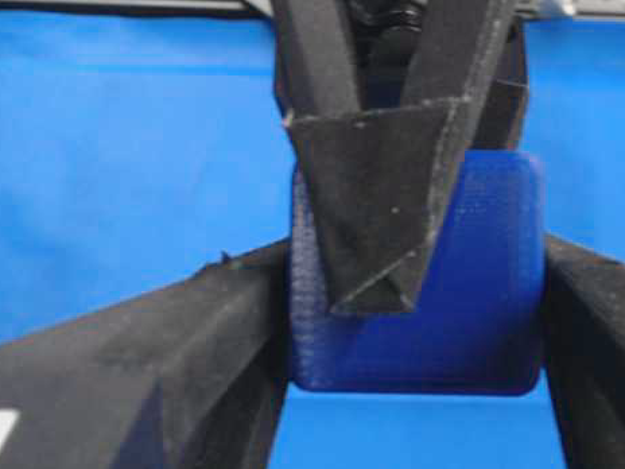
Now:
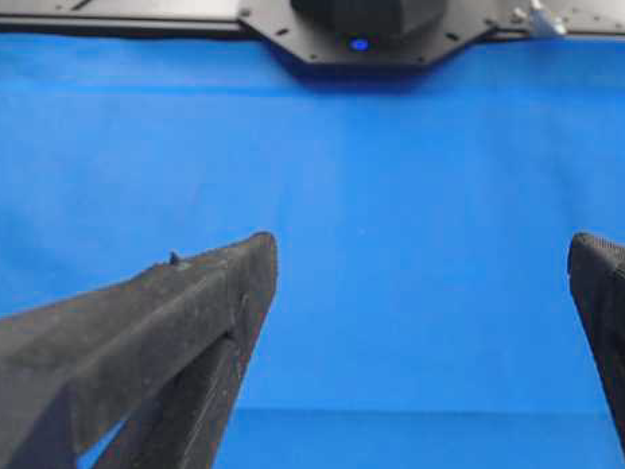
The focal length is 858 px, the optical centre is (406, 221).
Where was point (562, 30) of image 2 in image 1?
[571, 10]
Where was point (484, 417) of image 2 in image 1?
[486, 407]
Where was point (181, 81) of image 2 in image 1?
[182, 61]
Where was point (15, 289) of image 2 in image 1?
[13, 273]
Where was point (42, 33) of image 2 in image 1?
[41, 10]
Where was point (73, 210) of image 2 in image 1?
[72, 193]
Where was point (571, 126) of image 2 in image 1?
[579, 109]
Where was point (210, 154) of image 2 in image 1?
[211, 136]
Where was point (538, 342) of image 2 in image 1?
hidden
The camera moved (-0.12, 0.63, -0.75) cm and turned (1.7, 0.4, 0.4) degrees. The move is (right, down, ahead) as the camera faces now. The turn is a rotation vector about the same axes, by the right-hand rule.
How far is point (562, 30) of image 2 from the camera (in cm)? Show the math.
Same point in image 1: (571, 10)
Lens distortion: small
With the camera's turn undone = (571, 10) rotated by (-1.7, -0.4, -0.4) degrees = (562, 36)
Parallax in y = 36 − 30 = 6 px, too small to triangulate
Estimated depth ≈ 63.7 cm
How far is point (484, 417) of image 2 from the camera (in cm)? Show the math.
Same point in image 1: (486, 407)
Lens distortion: small
With the camera's turn undone = (486, 407) rotated by (-1.7, -0.4, -0.4) degrees = (482, 433)
Parallax in y = 433 − 417 = 16 px
Pixels from centre = 433 − 221 = 212 px
Depth = (focal length × move down − pixels from centre × move ahead) / parallax = (858 × 0.63 − 212 × (-0.75)) / 16 = (540.54 − (-159)) / 16 = 699.54 / 16 = 43.7 cm
